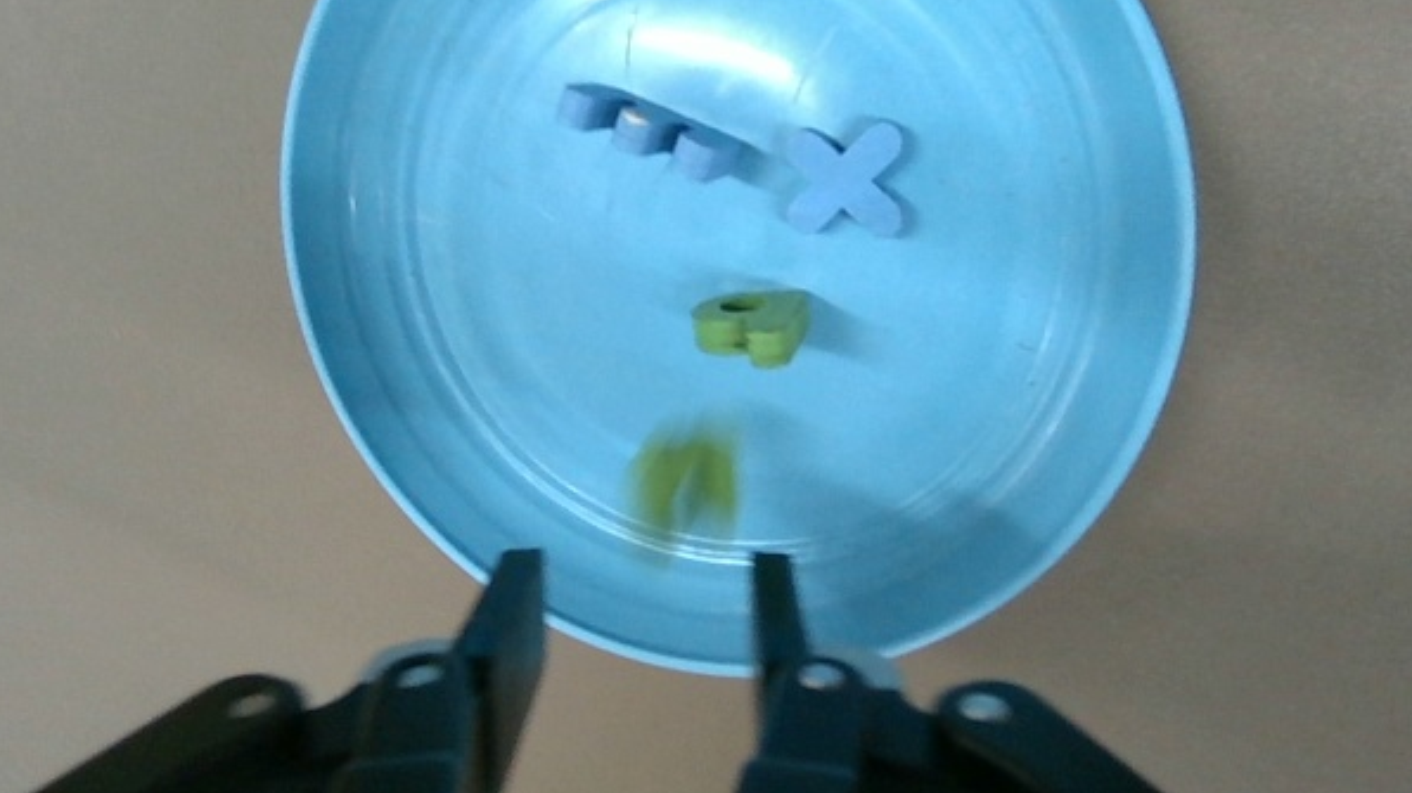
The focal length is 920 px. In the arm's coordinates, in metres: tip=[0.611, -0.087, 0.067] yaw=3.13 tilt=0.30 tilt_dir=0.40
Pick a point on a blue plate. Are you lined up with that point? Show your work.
Blue plate: at (444, 327)
Spot straight below the gripper: (728, 492)
Error right in the image ~ -0.074 m
Error up in the image ~ 0.038 m
Image right, in the arm's axes = (cos(yaw), sin(yaw)) = (cos(3.13), sin(3.13)) = (-1.000, 0.012)
Image up, in the arm's axes = (-sin(yaw), cos(yaw)) = (-0.012, -1.000)
Move = error right * image right + error up * image up = -0.074 * (-1.000, 0.012) + 0.038 * (-0.012, -1.000) = (0.074, -0.039) m
Goal = tip + move = (0.611, -0.087) + (0.074, -0.039) = (0.685, -0.126) m
Length of the move = sqrt(0.074**2 + (-0.039)**2) = 0.084 m
Lined up (within 0.02 m)? 0.084 >= 0.02, so no
